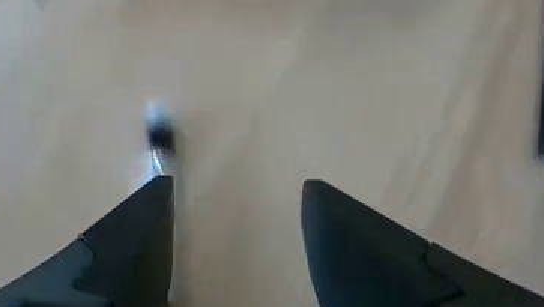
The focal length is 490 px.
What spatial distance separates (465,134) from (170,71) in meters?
0.099

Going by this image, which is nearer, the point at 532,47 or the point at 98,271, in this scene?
the point at 98,271

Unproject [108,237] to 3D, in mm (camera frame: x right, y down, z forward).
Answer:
(-25, 13, 72)

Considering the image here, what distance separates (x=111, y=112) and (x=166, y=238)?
0.231ft

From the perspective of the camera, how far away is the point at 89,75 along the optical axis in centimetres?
14.5

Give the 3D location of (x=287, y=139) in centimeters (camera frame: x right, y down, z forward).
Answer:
(0.4, -0.5, 15.6)

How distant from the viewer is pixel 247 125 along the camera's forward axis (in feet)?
0.505

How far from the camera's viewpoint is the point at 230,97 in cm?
15.4

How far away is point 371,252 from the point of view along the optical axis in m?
0.078

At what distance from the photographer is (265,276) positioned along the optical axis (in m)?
0.145

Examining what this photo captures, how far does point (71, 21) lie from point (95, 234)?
0.100 meters

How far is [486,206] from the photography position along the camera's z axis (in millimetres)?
166

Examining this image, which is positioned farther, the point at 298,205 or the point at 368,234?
the point at 298,205

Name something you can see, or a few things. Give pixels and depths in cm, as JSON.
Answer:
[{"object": "thin brush", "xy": [160, 145], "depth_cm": 14.5}]

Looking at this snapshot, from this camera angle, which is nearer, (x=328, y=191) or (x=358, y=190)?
(x=328, y=191)

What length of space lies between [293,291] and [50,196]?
0.249 feet

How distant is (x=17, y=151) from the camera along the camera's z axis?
13.5 cm

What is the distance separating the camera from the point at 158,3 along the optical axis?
156 millimetres
